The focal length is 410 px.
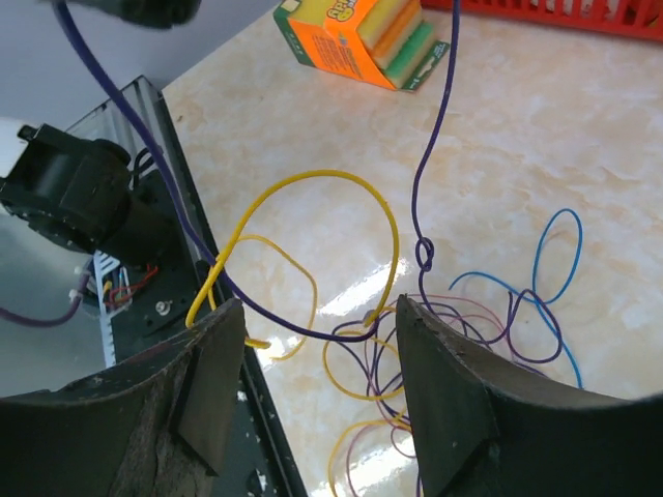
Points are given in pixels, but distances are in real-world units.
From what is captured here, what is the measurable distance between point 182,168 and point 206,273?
0.156m

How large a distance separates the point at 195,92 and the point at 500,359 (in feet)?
1.784

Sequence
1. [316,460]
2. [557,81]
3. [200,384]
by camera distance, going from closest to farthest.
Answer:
[200,384] → [316,460] → [557,81]

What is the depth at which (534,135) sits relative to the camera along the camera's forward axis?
32.8 cm

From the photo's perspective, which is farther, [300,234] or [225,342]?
[300,234]

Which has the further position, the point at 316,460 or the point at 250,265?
the point at 250,265

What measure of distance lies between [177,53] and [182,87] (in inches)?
3.17

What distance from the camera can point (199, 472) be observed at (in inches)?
3.61

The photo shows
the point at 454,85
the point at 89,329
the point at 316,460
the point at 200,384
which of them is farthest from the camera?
the point at 89,329

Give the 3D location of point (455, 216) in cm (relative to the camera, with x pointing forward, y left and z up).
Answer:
(32.5, -9.9, 2.8)

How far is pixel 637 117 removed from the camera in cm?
30.3

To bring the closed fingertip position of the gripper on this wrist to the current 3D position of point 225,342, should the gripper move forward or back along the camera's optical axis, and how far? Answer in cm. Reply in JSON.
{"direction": "back", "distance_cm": 3.5}

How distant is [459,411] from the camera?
7.9 cm

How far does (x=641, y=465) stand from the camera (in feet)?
0.128

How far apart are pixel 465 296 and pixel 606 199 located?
121 millimetres

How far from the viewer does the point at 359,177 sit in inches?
14.81

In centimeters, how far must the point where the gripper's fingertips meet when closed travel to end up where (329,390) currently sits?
17.8

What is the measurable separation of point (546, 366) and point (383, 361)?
4.25 inches

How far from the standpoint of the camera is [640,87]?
0.311 metres

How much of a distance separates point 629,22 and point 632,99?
6.2 cm

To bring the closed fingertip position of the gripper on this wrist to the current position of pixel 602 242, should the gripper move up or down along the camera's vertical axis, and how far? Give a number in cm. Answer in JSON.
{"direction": "up", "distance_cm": 2.6}

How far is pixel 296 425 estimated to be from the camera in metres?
0.304

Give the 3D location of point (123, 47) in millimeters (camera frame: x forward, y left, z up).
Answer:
(551, 285, 281)

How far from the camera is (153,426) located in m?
0.067

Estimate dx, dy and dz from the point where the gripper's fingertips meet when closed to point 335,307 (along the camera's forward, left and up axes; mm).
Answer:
(183, -7, -25)

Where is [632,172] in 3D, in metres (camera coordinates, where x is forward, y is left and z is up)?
(0.288, -0.216, 0.057)

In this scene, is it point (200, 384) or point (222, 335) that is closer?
point (200, 384)
